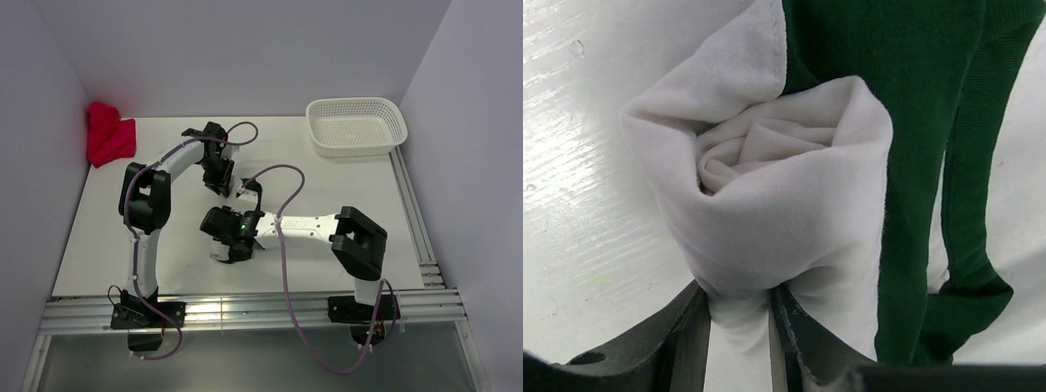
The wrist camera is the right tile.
Looking at the image, does the white shirt seen at (x=778, y=196) sit to the right of the end effector? Answer in JSON. -> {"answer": true}
Horizontal alignment with the green shirt seen at (x=920, y=114) requires moving which way, left or right? Answer in JSON. -> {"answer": "right"}
Tell me the distance between the camera and the white shirt seen at (x=778, y=196). [centimeters] Answer in JSON. -> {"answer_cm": 11.3}
Looking at this photo, what's the depth of the green shirt seen at (x=920, y=114) (centimeters)? Answer in JSON. -> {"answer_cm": 14.5}
